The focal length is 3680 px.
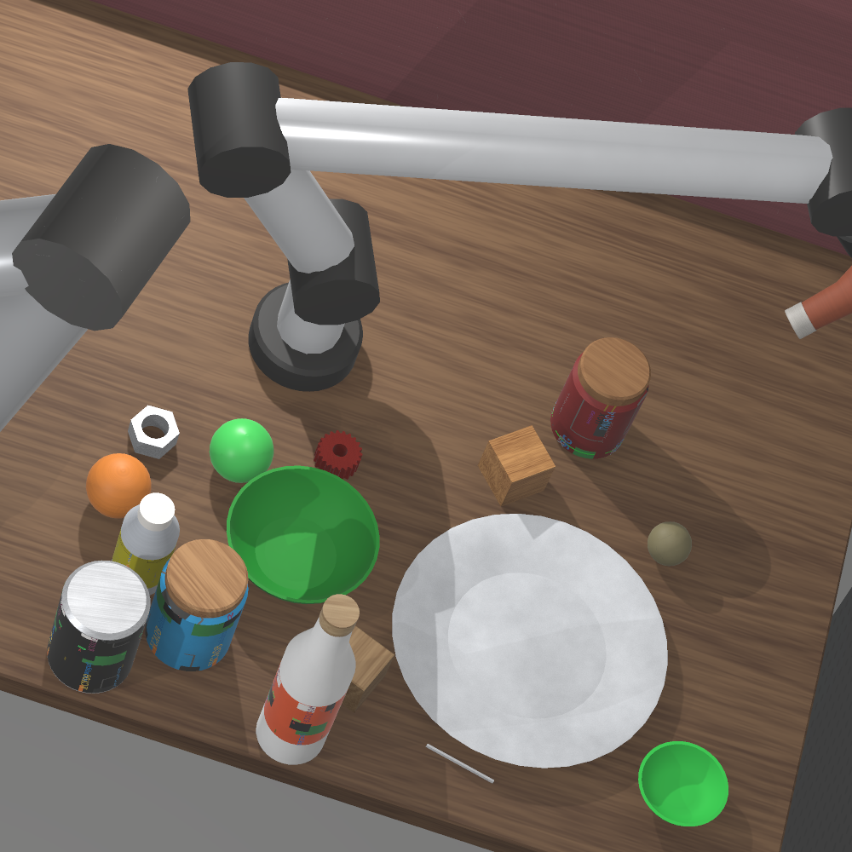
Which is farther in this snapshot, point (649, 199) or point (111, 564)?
point (649, 199)

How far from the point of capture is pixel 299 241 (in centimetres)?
312.5

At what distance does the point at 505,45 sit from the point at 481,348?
0.916 ft

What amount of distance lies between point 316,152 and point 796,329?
22.54 inches

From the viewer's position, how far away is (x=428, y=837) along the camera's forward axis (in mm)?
4003

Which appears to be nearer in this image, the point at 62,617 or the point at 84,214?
the point at 84,214

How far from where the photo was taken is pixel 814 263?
3505 millimetres

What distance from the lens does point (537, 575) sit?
128.59 inches

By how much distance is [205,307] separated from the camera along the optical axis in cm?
333.9

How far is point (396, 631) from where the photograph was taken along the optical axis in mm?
3194

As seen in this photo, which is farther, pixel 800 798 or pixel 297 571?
pixel 800 798

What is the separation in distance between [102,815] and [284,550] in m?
0.81

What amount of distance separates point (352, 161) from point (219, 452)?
33.1cm

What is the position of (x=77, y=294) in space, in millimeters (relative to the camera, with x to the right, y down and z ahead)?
(-254, -96, 2685)

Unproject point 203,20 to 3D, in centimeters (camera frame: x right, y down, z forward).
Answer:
(-21.0, -38.2, 346.4)

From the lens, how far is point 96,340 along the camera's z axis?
3297 mm

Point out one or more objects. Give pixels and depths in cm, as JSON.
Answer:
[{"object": "bottle", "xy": [148, 538], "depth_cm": 310.1}, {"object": "ball", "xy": [118, 484], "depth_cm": 316.7}]

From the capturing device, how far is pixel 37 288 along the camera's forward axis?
2706 mm
